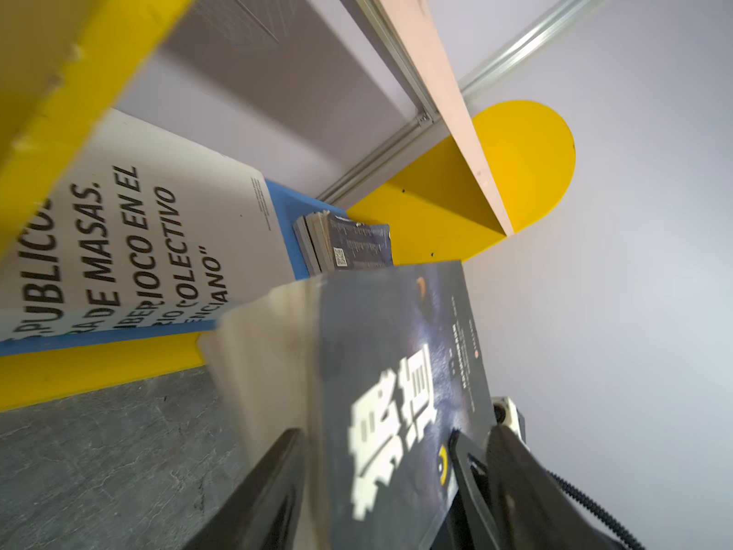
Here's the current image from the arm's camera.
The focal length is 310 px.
How far is the spot at (528,121) from me, looking through this camera?
[1] 11.3 centimeters [2] 46.4 centimeters [3] 22.9 centimeters [4] 93.9 centimeters
Answer:
2
Please report the distance between the lens and the spot at (291,153).
[1] 67.8 centimeters [2] 34.1 centimeters
Answer:
1
Estimate depth: the spot at (209,228).
[1] 28.4 centimeters [2] 15.4 centimeters [3] 8.4 centimeters [4] 52.3 centimeters
Answer:
1
Give me the depth of the spot at (53,396).
[1] 6.7 centimeters [2] 14.1 centimeters [3] 3.2 centimeters [4] 29.7 centimeters
Answer:
4
what is distance of the spot at (213,272) to the camera
[1] 147.9 centimeters [2] 47.2 centimeters [3] 26.7 centimeters [4] 83.5 centimeters
Answer:
3
